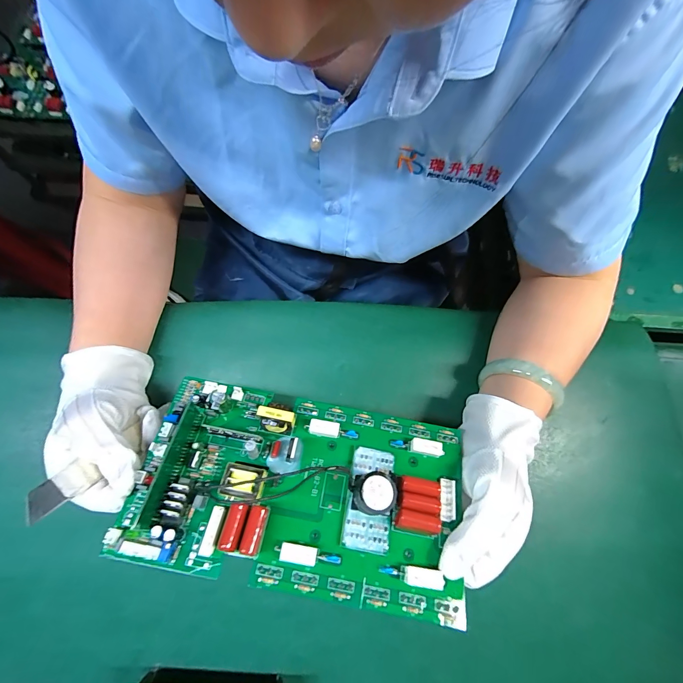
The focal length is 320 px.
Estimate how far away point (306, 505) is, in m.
0.205
